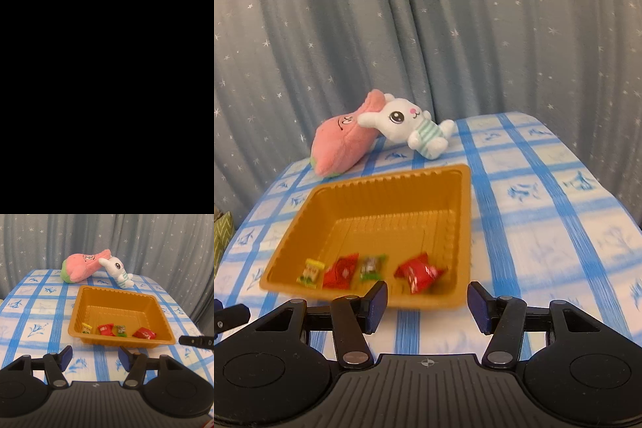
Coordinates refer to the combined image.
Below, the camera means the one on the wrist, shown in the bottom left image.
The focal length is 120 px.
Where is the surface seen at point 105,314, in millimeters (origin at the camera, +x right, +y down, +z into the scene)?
(-5, -21, 408)

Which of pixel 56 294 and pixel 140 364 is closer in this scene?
pixel 140 364

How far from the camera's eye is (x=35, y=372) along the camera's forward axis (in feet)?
0.726

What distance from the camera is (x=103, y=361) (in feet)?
0.933

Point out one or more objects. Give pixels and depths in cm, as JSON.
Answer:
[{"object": "white rabbit plush", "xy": [119, 272], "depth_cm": 50.4}, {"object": "red snack", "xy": [105, 329], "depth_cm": 33.0}, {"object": "green-ended candy", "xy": [121, 330], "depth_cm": 34.7}, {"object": "yellow snack", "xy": [86, 328], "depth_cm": 33.3}, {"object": "pink plush", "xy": [82, 266], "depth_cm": 47.3}, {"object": "orange plastic tray", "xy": [160, 312], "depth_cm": 37.0}]

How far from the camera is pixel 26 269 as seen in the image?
64.2 cm

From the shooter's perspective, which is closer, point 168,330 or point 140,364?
point 140,364

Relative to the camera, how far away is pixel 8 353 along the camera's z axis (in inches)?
9.02

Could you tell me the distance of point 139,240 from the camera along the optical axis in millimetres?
615

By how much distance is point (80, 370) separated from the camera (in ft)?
0.840

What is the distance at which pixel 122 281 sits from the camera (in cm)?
53.4

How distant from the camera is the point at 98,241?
1.931ft

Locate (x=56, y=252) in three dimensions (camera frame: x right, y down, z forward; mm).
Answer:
(-299, -420, 624)

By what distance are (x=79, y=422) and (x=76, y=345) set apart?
27.8 cm

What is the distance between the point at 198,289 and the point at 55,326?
128.8 cm

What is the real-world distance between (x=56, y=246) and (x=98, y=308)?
51.7cm

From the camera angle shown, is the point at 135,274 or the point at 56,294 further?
the point at 135,274

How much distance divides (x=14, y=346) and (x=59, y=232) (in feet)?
2.139
